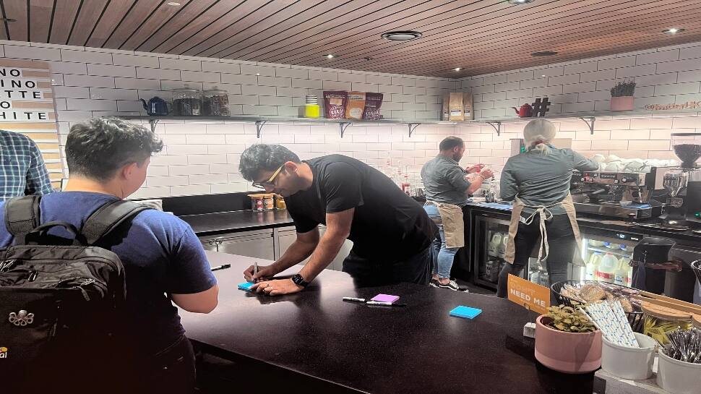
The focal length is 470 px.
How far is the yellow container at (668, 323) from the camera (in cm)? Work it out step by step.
Edge pixels: (643, 323), (692, 323)
Actual span ≈ 13.2 cm
Span in the image = 692 - 643 = 49 px
Depth = focal length * actual span / span in the image = 470 * 13.2 / 49 = 126.6 cm
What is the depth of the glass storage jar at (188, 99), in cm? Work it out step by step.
Edge pixels: (186, 86), (186, 116)
Actual span ≈ 27.2 cm
Span in the image = 116 - 86 = 30 px
Depth = focal length * actual span / span in the image = 470 * 27.2 / 30 = 426.1 cm
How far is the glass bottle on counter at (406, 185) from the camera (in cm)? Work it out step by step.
Edge pixels: (406, 173), (407, 194)
Actual span ≈ 25.3 cm
Span in the image = sqrt((407 - 406)^2 + (194 - 173)^2) = 21 px
Depth = focal length * actual span / span in the image = 470 * 25.3 / 21 = 566.2 cm
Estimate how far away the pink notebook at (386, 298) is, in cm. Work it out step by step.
Edge pixels: (373, 297), (398, 299)
Actual span ≈ 10.1 cm
Span in the image = sqrt((398 - 373)^2 + (299 - 297)^2) = 25 px
Depth = focal length * actual span / span in the image = 470 * 10.1 / 25 = 189.9 cm
